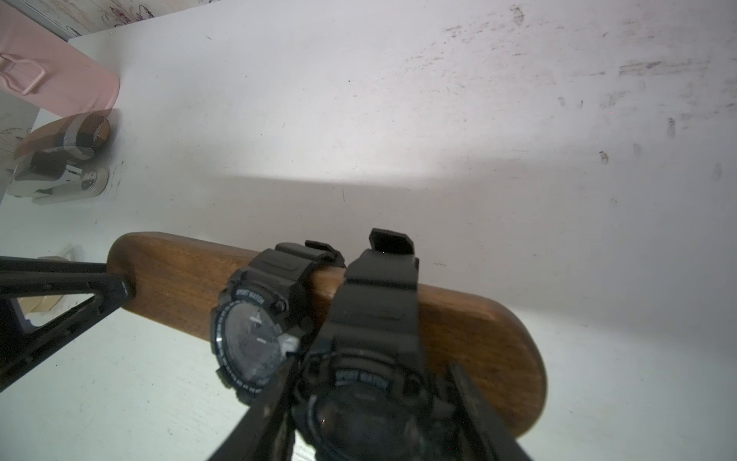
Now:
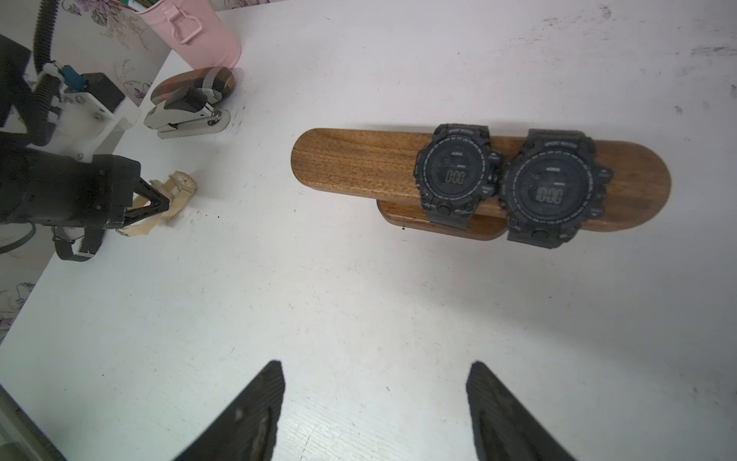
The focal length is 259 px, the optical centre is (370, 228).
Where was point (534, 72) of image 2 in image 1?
[434, 106]
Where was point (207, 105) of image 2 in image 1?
[71, 168]
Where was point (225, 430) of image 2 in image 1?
on the gripper
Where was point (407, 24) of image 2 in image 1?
[294, 42]
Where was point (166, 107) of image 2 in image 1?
[17, 179]
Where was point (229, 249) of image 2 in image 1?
[107, 353]
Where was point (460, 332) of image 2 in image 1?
out of view
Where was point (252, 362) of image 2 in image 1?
out of view
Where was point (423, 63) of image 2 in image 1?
[311, 96]
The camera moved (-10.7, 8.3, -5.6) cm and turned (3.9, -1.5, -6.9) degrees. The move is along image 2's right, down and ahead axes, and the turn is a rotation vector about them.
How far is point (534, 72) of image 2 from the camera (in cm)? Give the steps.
Same point in image 1: (434, 106)
Lens distortion: small, but non-square pixels can throw off triangulation
Depth ≈ 27.8 cm
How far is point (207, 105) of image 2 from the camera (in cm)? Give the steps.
Same point in image 1: (71, 168)
Lens distortion: small, but non-square pixels can throw off triangulation
Depth ≈ 39.1 cm
